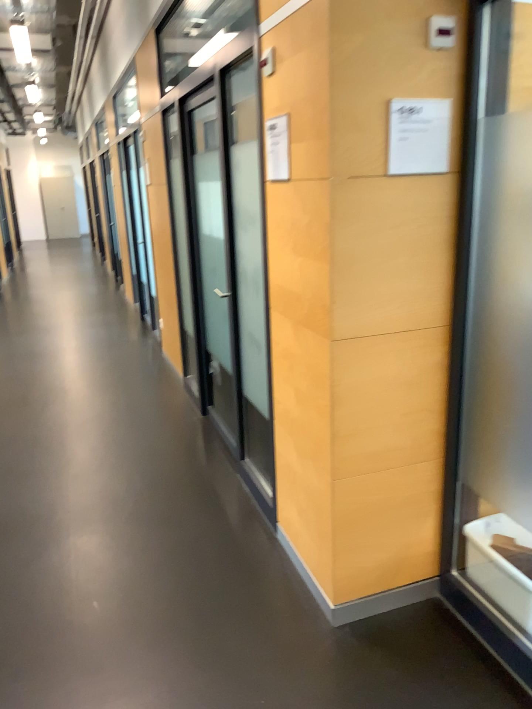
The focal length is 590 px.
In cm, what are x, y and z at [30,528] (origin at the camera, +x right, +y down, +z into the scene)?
(-111, 86, 279)

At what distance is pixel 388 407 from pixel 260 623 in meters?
0.93

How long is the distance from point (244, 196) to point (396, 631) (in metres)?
1.95

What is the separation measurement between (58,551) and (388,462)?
1.55 m

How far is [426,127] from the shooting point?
1.76 meters

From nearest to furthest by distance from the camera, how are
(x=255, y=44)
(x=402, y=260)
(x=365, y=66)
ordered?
1. (x=365, y=66)
2. (x=402, y=260)
3. (x=255, y=44)

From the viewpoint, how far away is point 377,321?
1.89 m

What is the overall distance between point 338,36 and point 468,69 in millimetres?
424

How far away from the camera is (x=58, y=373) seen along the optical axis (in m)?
4.94

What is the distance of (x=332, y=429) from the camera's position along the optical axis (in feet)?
6.64

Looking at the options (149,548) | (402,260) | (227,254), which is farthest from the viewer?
(227,254)

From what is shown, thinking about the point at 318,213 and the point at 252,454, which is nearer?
the point at 318,213

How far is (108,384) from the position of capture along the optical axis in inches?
185

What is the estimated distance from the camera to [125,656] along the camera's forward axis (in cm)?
203

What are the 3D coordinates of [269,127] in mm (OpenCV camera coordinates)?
(15, -825, 2213)

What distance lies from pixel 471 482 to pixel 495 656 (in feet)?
1.93

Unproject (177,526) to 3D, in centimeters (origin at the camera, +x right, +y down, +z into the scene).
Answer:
(-41, 85, 278)

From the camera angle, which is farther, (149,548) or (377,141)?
(149,548)

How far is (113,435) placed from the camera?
3.80 m

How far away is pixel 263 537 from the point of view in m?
2.67

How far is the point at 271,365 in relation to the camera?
100 inches

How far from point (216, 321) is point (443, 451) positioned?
1.92 meters

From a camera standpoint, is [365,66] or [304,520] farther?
[304,520]
